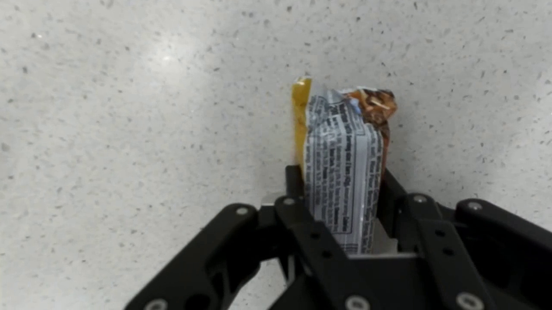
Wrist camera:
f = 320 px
**What's the camera depth reading for the black linkages at (224, 237)? Roughly is fine.**
Roughly 0.10 metres.

**How far away from the viewer does pixel (283, 29) sit? Roughly is fine.**
Roughly 0.14 metres.

**In this picture, how far from the camera is pixel (15, 214)? Roughly is fine.**
Roughly 0.17 metres.

**Find the distance between pixel (186, 193) and the camera. Roughly is fine.**
Roughly 0.17 metres.

